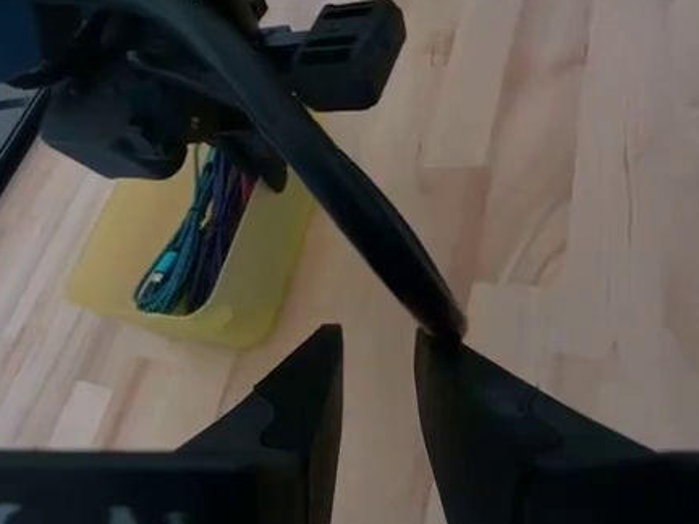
Measured from the camera, the spot at pixel 173,57 is nineteen centimetres away.
Measured from the camera, the spot at pixel 453,280 is thirty-one centimetres away.
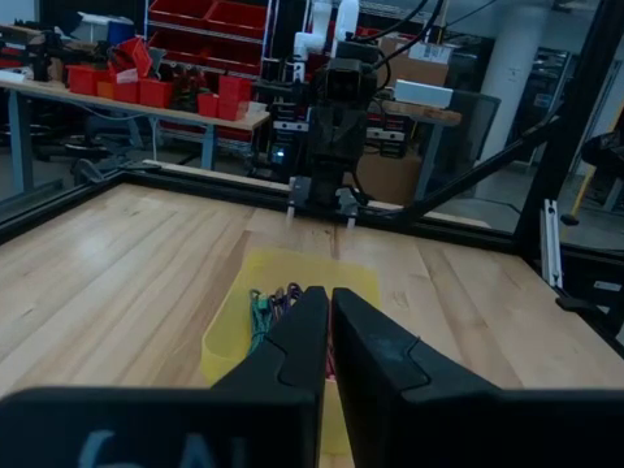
Measured from the camera, the spot at pixel 31,191 is two hundred eighty-seven centimetres away.
Measured from the camera, the spot at pixel 550,30 is four hundred forty-nine centimetres away.
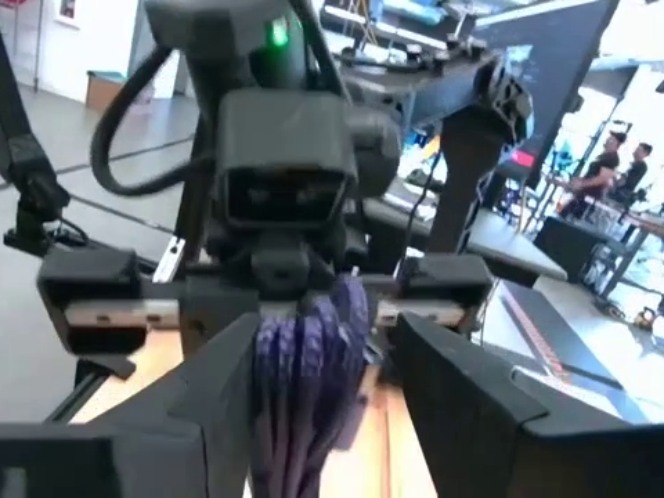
Measured from the camera, the spot at pixel 643,306 is four hundred forty-one centimetres away.
Measured from the camera, the spot at pixel 634,227 is four hundred sixty-three centimetres away.
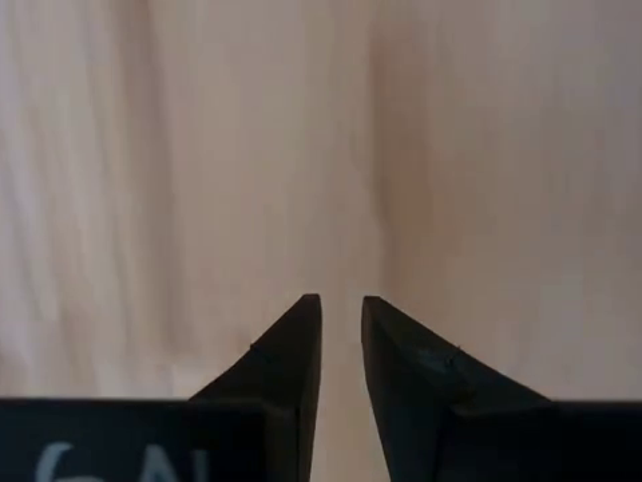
Measured from the camera, the spot at pixel 491,70 is sixteen centimetres away.
Measured from the camera, the spot at pixel 629,70 is fifteen centimetres away.
